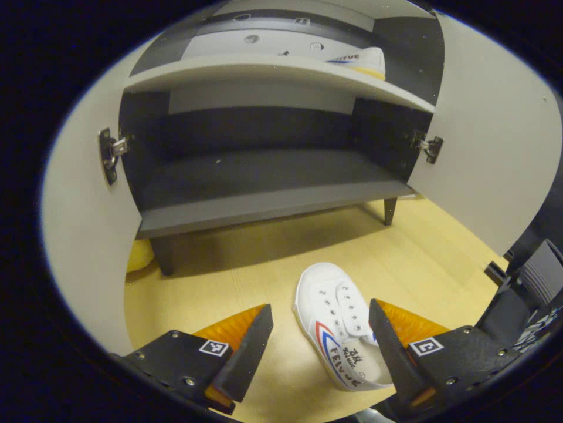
Camera distance of the floor at column 221, row 270?
(1) 0.409 meters (2) 0.575 meters (3) 0.291 meters (4) 0.809 meters
3
What's the additional depth of the spot at pixel column 381, row 100 compared with the spot at pixel column 189, row 296?
(1) 0.061 meters (2) 0.031 meters
1
Given the spot at pixel column 327, row 130 and the spot at pixel column 465, row 213, return the one closer to the camera.
(1) the spot at pixel column 327, row 130 (2) the spot at pixel column 465, row 213
2
I need to know: is the shoe cabinet at column 268, row 200 over 0.56 meters from the camera?
(1) Yes (2) No
2
Estimate the distance from the camera to the spot at pixel column 380, row 328.
(1) 0.946 meters (2) 0.438 meters (3) 0.094 meters (4) 0.203 meters
3
Report the point-to-point distance between the floor at column 221, row 270 and the spot at pixel column 189, row 296.
(1) 0.078 meters (2) 0.018 meters (3) 0.037 meters
1
From the camera, how far is the spot at pixel column 467, row 185?
(1) 0.346 meters (2) 0.607 meters (3) 0.197 meters (4) 1.065 meters
3
How far into the scene is the spot at pixel column 406, row 267, counting from the camera?
(1) 0.293 meters (2) 0.181 meters
1
